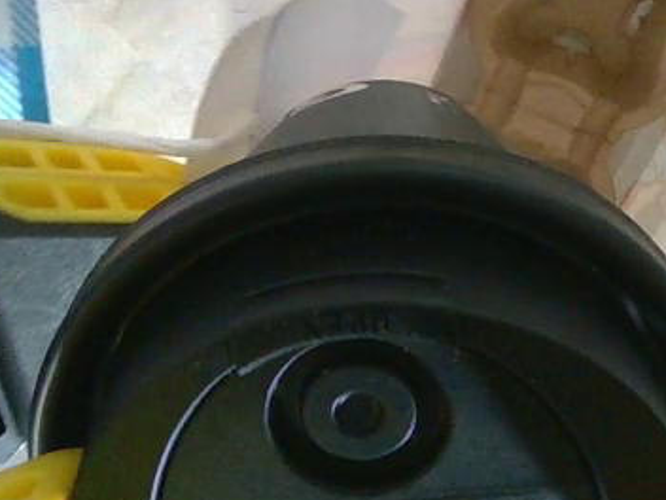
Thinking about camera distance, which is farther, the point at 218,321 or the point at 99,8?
the point at 99,8

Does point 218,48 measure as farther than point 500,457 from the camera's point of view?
Yes

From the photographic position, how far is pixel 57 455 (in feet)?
0.301

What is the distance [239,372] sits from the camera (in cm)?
7.4

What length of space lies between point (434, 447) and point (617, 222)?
0.031 m

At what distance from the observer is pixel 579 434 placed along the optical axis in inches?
2.92

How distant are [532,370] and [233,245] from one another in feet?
0.110

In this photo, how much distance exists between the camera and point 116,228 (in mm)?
150

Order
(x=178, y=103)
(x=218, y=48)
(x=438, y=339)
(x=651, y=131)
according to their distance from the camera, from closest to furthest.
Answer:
(x=438, y=339)
(x=651, y=131)
(x=218, y=48)
(x=178, y=103)

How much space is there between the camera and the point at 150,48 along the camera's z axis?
586 mm

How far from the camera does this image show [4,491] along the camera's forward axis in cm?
8.3

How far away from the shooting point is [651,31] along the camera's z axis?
0.350 meters

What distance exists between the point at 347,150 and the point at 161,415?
33 millimetres

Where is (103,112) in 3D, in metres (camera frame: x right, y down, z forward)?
(-0.196, -0.118, 0.640)

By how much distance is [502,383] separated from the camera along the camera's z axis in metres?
0.074

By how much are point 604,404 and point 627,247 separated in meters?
0.018

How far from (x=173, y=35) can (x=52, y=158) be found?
16.77 inches

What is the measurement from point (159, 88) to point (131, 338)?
539 millimetres

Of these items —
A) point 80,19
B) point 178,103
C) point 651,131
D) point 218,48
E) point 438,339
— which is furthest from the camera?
point 80,19

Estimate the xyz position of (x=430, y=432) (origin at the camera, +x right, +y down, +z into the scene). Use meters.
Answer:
(0.010, 0.019, 0.079)

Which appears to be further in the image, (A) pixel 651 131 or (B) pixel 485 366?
(A) pixel 651 131

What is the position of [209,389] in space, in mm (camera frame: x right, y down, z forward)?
(-12, 14, 74)

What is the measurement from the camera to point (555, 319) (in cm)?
7.3
